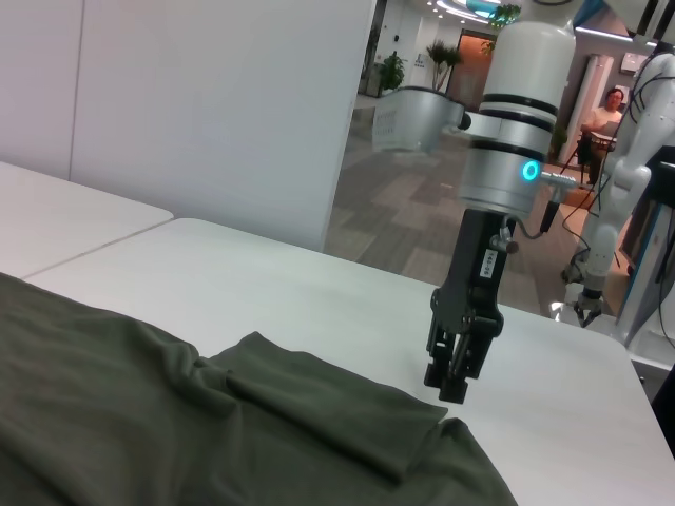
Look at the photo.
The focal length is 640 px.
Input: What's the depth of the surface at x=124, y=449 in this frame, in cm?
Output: 39.6 centimetres
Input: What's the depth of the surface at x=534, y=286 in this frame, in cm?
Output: 314.0 centimetres
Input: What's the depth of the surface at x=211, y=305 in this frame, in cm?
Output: 62.4 centimetres
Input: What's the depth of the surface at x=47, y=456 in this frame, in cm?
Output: 35.6 centimetres
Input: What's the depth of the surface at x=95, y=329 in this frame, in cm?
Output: 52.8 centimetres
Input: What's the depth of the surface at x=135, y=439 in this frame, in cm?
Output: 40.7 centimetres
